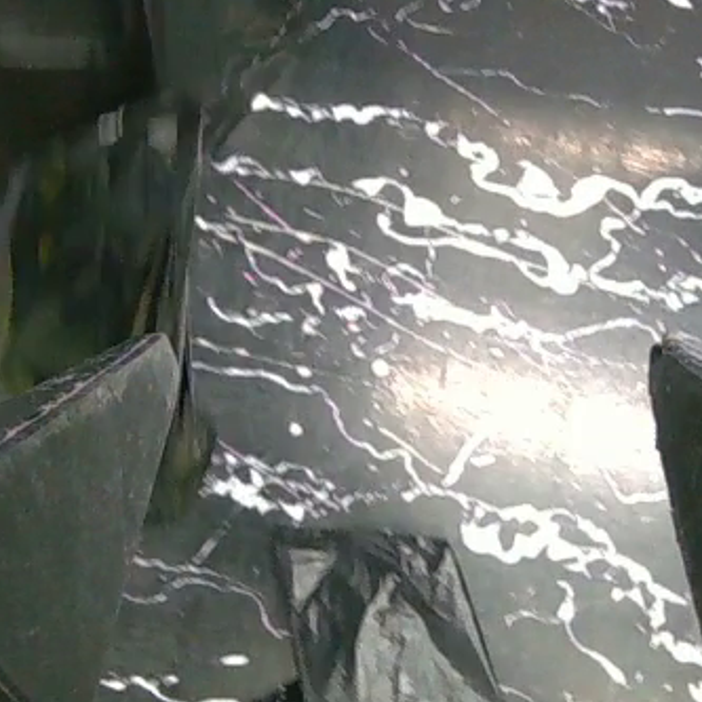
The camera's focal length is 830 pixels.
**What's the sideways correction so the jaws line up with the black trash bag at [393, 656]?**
Close to 0.8 cm to the left.

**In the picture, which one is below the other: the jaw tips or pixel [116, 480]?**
In the picture, pixel [116, 480] is below the jaw tips.

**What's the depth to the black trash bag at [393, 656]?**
35.0 cm.

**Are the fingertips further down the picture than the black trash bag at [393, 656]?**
No.

